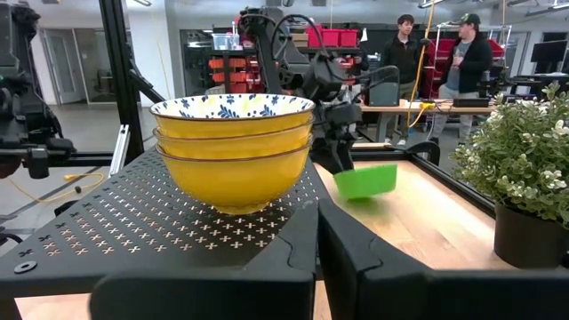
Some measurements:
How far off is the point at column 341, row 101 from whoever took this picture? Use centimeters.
54.8 cm.
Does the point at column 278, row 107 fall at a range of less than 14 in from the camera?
Yes.
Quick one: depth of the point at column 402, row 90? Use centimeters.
306.5 cm.
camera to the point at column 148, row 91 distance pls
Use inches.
29.7 in.
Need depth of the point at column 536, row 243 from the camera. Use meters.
0.351 m.
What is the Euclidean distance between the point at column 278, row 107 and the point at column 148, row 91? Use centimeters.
61.6 cm.
